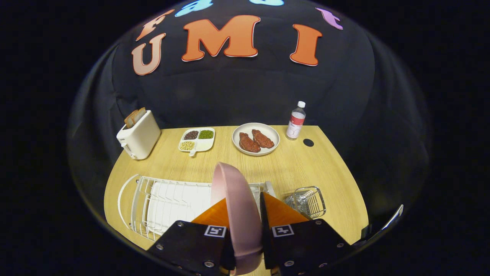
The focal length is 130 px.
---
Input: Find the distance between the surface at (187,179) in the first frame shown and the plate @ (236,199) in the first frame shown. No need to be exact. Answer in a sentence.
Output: It comes to 12 inches.
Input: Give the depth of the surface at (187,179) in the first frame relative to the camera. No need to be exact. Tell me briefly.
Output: Estimated at 13 inches.
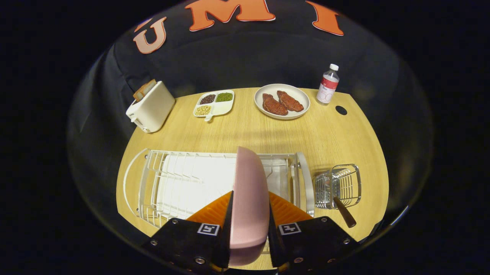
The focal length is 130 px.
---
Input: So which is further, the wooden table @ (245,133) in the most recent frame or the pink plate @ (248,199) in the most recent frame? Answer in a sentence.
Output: That would be the wooden table.
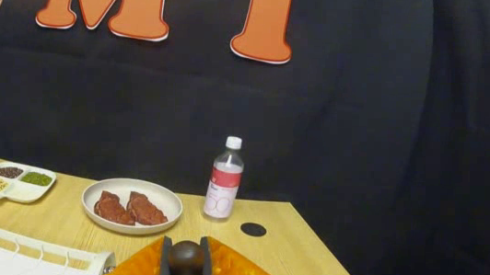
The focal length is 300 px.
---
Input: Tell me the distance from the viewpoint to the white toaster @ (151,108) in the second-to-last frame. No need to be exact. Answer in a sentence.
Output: I'd say 13 inches.
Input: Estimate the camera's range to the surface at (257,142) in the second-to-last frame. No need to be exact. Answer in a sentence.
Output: The depth is 13 inches.
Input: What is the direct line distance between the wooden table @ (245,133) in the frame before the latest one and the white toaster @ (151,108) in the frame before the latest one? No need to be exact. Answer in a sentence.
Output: They're about 14 inches apart.
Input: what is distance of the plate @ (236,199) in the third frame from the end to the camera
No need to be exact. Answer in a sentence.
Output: The plate @ (236,199) in the third frame from the end sits about 4 inches away.
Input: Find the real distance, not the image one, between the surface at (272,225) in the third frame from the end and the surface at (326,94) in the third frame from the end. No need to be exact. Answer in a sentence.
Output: That's roughly 27 inches.
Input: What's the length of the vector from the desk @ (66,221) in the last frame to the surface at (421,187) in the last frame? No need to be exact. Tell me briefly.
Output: About 33 inches.
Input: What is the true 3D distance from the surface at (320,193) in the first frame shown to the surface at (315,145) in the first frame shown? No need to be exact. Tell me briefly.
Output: About 13 inches, straight-line.
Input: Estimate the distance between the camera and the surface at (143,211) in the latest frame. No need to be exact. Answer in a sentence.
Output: The camera is 19 inches from the surface at (143,211) in the latest frame.
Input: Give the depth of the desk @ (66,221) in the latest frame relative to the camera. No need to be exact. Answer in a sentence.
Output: It's 16 inches away.
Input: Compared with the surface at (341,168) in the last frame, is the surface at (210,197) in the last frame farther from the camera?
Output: no
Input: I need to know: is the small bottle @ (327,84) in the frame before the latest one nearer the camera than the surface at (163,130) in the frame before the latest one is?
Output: yes
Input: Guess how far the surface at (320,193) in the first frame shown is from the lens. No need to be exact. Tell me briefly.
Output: Somewhere near 9 inches.
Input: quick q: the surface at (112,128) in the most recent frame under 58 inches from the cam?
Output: yes
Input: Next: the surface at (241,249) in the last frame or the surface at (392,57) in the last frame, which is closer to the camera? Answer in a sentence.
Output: It looks like the surface at (241,249) in the last frame is nearer.
